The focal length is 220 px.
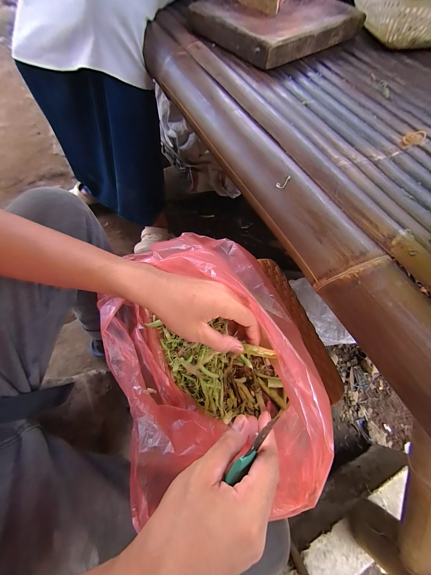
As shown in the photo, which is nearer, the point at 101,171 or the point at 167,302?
the point at 167,302

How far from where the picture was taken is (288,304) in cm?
40.9

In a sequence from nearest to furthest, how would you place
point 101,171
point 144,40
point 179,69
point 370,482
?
point 179,69
point 144,40
point 370,482
point 101,171

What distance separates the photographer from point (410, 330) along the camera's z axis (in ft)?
0.697

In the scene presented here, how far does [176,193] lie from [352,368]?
1.085 meters

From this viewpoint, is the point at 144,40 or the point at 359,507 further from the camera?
the point at 359,507

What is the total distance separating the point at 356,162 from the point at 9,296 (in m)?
0.512

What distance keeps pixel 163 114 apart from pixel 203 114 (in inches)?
29.64

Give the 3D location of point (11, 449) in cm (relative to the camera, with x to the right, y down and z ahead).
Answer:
(-26.3, 20.7, 27.4)

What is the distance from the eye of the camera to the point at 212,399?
0.989 feet

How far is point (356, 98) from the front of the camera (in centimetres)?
38.3

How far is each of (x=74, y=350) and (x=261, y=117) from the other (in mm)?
753

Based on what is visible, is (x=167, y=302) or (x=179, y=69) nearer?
(x=167, y=302)

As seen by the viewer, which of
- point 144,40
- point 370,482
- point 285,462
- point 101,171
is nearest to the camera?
point 285,462

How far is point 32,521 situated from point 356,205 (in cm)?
51.9

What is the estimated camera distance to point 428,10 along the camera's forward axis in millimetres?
384

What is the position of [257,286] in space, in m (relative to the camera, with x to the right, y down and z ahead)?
(0.063, -0.002, 0.332)

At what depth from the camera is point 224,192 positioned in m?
1.122

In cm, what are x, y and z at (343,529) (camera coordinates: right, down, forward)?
(29.8, 56.4, 52.2)

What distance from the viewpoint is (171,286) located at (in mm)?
220

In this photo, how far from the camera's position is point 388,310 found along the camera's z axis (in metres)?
0.222

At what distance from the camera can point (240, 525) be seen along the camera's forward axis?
151 mm

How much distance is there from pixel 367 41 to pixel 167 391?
0.799m
